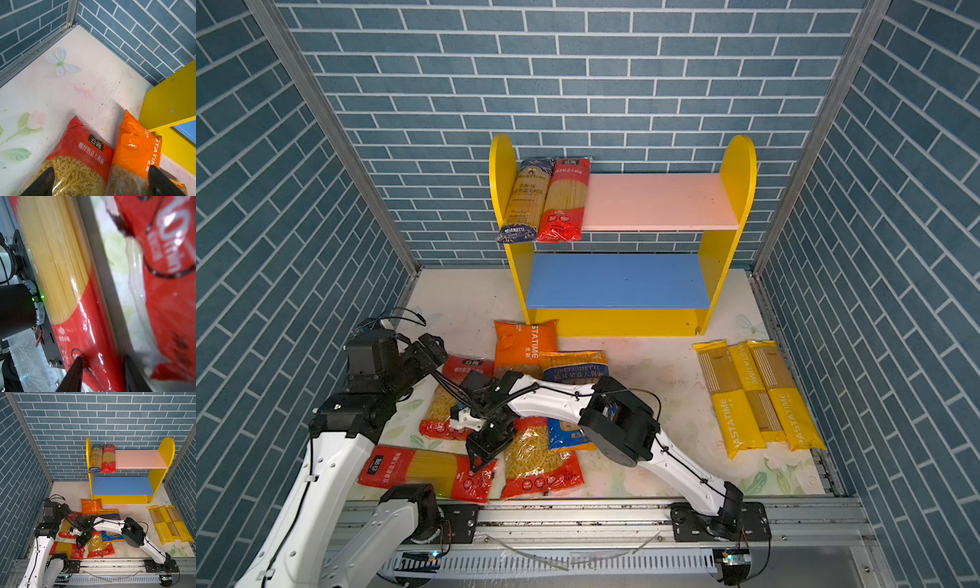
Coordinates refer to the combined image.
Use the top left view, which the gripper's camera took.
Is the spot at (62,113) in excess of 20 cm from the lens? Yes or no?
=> Yes
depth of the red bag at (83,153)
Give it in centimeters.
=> 24.3 cm
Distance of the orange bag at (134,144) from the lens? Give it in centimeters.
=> 28.2 cm
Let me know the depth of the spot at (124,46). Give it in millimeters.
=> 521 mm
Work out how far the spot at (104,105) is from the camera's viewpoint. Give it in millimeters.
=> 380 mm
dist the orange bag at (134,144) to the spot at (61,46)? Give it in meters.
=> 0.396 m
